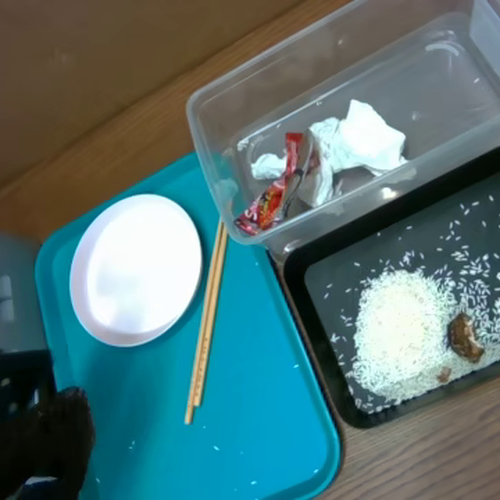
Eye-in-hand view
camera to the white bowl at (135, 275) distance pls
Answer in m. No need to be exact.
0.56 m

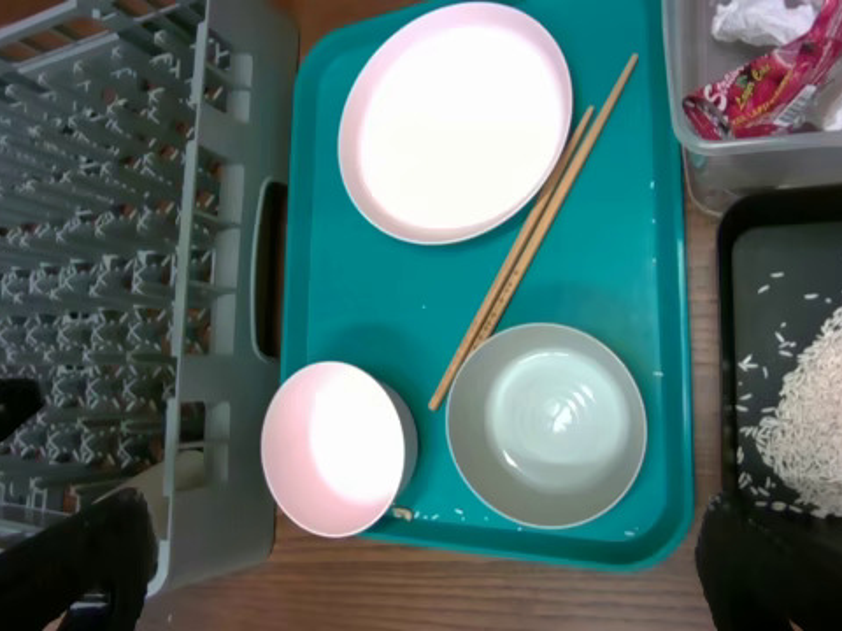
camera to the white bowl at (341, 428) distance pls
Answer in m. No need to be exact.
0.44 m

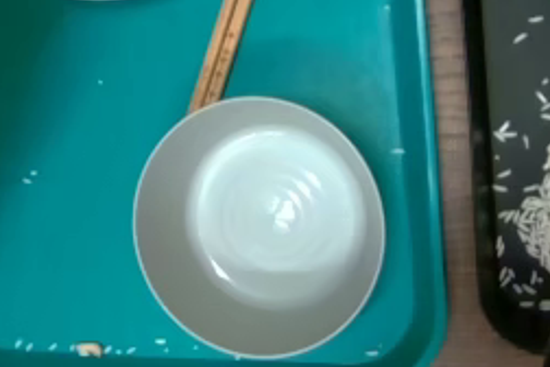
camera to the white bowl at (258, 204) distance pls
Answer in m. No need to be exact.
0.37 m

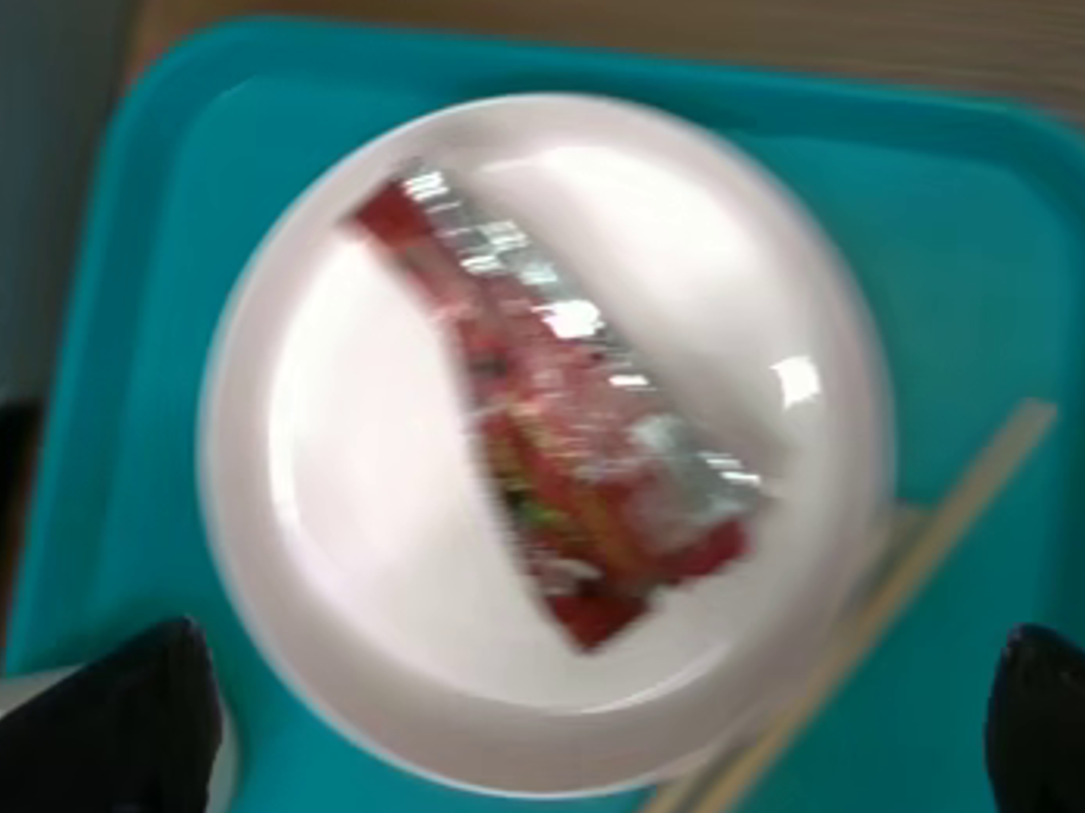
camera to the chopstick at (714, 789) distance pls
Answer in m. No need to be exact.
0.27 m

